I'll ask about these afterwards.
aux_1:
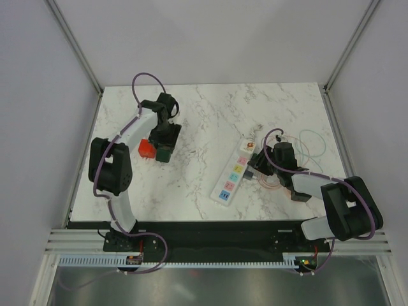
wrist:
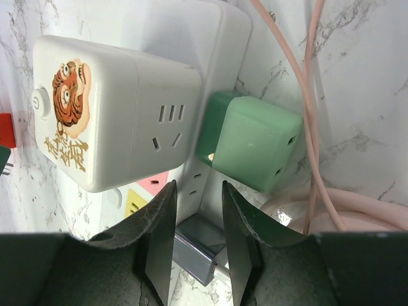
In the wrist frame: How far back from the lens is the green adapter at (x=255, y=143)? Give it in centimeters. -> 11.9 centimetres
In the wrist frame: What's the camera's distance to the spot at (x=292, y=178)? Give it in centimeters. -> 13.8 centimetres
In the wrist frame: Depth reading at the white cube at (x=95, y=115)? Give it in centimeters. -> 8.8 centimetres
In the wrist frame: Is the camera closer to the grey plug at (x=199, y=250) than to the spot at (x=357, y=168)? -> no
